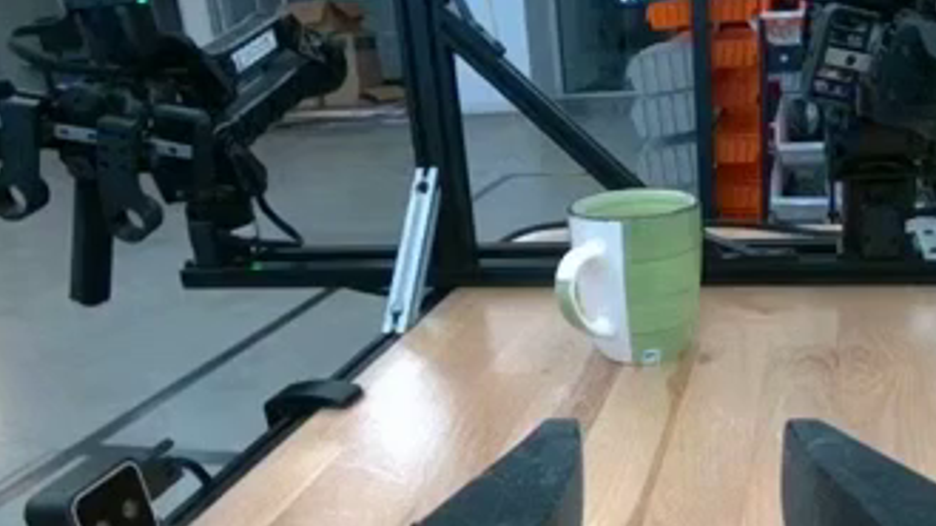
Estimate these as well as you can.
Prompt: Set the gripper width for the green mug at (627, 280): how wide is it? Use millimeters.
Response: Roughly 92 mm.

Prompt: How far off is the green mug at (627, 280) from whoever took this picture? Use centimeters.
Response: Roughly 57.9 cm.

